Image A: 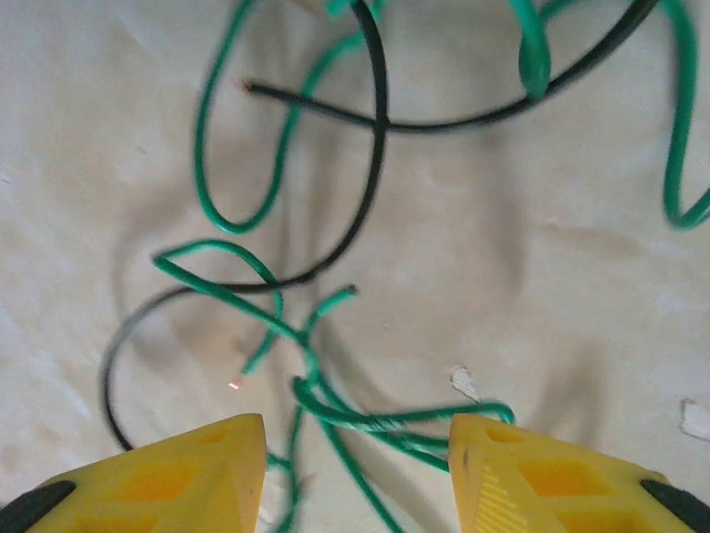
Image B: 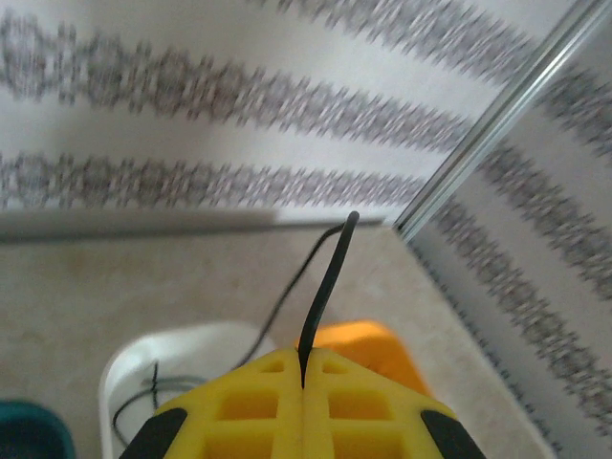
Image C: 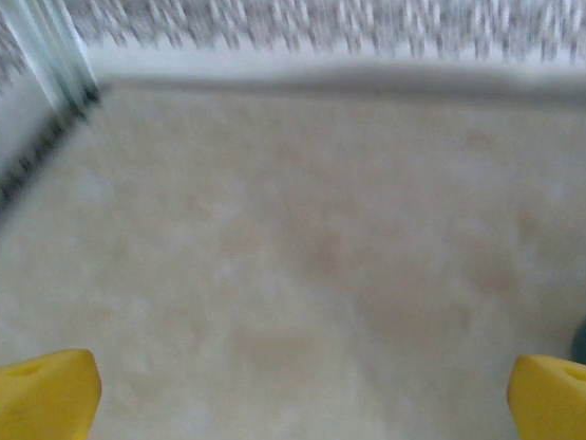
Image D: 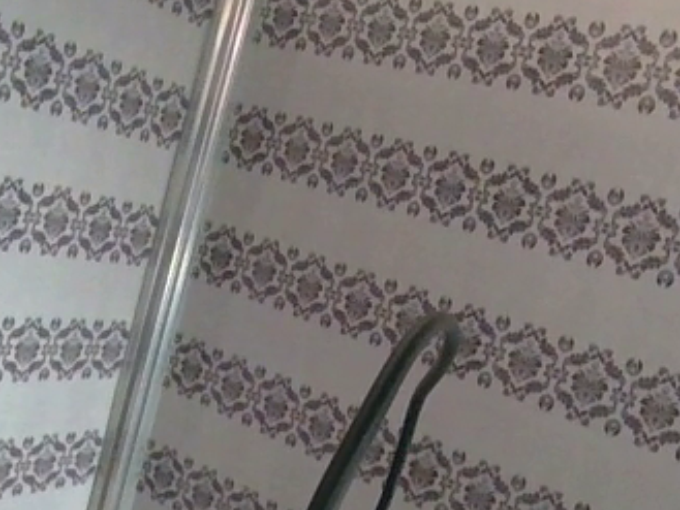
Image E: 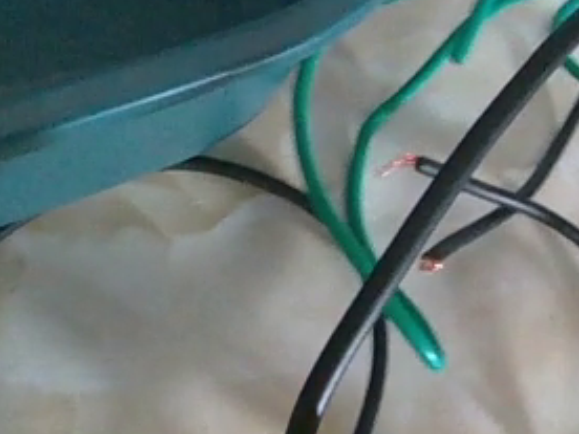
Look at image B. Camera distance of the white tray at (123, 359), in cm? around 32.3 cm
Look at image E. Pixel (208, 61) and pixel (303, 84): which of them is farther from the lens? pixel (303, 84)
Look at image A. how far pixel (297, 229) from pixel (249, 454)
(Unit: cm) around 6.3 cm
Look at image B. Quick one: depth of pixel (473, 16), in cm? around 46.3 cm
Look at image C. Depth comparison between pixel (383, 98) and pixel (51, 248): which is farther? pixel (383, 98)
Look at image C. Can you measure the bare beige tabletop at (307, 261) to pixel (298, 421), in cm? around 10.2 cm
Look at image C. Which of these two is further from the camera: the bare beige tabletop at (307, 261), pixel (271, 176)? pixel (271, 176)
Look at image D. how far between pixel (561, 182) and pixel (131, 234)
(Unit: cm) around 45.2 cm
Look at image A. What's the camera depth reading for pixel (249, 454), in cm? around 8.1 cm
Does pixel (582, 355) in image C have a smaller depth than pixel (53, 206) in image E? no
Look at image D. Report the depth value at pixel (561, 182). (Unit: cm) around 74.4 cm
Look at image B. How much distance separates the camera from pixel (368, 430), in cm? around 6.0 cm
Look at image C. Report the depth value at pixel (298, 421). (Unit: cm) around 21.5 cm
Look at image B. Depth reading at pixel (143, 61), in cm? around 34.6 cm
